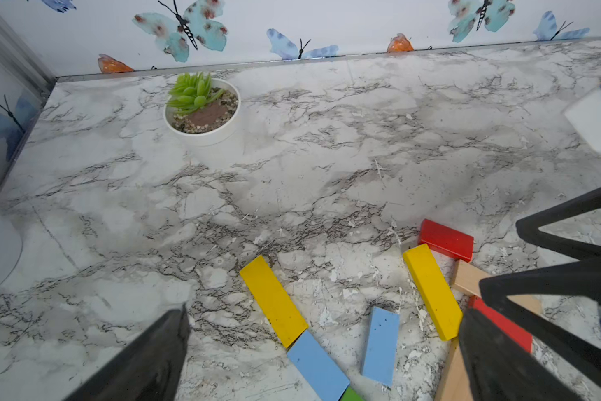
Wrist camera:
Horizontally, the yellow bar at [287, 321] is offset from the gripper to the left.
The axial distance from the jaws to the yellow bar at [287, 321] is 125 mm.
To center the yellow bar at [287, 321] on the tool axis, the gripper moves 31 mm left and 180 mm down.
